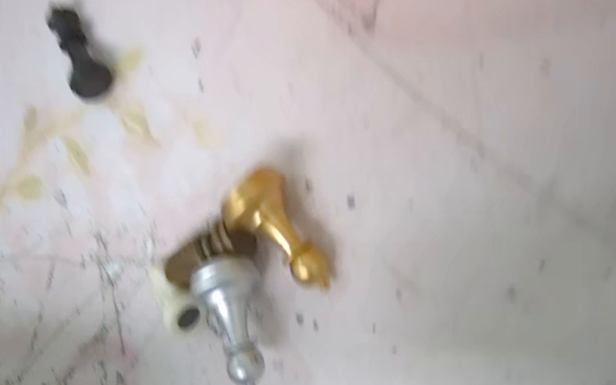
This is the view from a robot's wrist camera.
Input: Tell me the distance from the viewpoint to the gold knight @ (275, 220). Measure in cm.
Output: 15.8 cm
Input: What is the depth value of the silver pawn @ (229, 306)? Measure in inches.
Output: 6.3 in
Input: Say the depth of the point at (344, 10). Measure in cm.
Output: 16.7 cm
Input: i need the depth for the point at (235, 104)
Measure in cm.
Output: 18.6 cm
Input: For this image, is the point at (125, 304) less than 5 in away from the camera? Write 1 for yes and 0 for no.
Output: 0
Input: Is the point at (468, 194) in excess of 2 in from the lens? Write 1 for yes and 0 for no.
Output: 1
